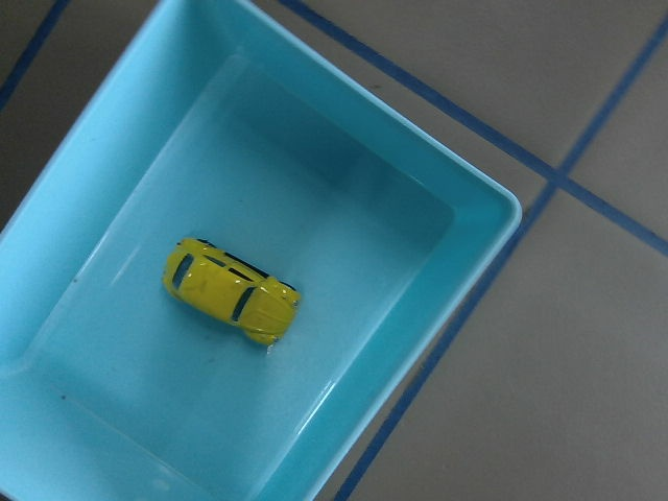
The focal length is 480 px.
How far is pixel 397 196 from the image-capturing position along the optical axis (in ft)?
1.267

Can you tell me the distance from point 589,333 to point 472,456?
138 millimetres

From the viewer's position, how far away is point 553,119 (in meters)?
0.384

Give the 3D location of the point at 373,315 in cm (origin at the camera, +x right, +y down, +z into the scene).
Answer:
(3.1, 5.4, 39.0)

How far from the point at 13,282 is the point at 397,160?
0.282 metres

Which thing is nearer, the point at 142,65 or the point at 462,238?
the point at 142,65

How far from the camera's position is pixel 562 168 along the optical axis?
1.265ft

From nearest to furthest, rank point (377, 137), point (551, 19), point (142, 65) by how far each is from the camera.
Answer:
1. point (142, 65)
2. point (377, 137)
3. point (551, 19)

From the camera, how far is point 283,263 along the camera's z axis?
38.9 cm

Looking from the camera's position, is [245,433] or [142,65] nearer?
[142,65]

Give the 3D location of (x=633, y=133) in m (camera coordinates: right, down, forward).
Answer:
(0.237, -0.092, 0.384)

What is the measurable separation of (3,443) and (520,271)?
395 millimetres

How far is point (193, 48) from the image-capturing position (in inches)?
13.06

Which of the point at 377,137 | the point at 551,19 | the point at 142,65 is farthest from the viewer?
the point at 551,19

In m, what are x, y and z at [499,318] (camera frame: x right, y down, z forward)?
(0.133, 0.057, 0.391)

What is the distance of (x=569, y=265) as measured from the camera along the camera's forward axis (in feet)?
1.275

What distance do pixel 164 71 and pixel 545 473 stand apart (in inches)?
16.67

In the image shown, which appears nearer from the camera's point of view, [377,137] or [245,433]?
[377,137]

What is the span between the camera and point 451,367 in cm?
39.4

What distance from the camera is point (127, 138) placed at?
334mm

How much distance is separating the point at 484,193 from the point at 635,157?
0.172m

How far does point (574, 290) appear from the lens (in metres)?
0.390

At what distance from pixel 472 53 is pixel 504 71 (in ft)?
0.096
